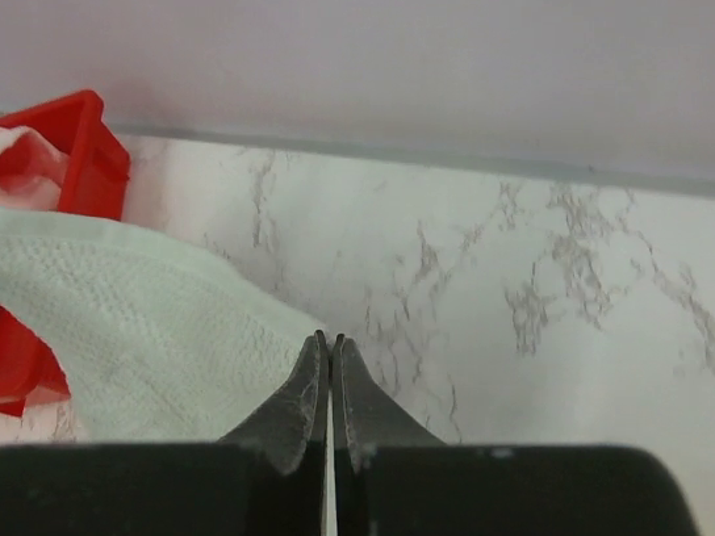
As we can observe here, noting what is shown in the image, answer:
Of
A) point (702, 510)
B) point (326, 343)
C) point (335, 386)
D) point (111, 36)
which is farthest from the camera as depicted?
point (111, 36)

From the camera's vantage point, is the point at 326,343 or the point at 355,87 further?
the point at 355,87

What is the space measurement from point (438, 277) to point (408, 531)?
0.349m

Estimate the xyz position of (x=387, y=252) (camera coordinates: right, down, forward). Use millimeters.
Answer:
(22, -11, 396)

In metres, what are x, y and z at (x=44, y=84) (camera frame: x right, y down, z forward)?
(-0.349, -0.204, 0.559)

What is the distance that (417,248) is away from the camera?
0.391 meters

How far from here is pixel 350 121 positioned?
44.0 cm

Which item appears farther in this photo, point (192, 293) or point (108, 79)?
point (108, 79)

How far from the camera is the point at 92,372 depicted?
214 mm

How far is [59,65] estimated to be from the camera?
51.2 cm

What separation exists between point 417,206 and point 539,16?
0.157 meters

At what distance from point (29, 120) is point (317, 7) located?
32.2 cm

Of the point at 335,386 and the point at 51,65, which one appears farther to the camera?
the point at 51,65

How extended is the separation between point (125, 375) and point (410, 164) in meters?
0.294

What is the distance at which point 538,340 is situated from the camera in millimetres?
336

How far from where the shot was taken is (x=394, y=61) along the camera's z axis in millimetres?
363

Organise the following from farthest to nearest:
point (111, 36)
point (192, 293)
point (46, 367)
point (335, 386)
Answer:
point (111, 36), point (46, 367), point (192, 293), point (335, 386)

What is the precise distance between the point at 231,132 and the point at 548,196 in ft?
0.999

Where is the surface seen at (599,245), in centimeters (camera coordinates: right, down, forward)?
(16.5, -1.6, 35.6)

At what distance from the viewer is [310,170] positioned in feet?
1.495

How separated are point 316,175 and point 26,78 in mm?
374

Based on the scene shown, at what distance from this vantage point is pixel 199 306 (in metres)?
0.194

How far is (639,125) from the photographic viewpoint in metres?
0.342
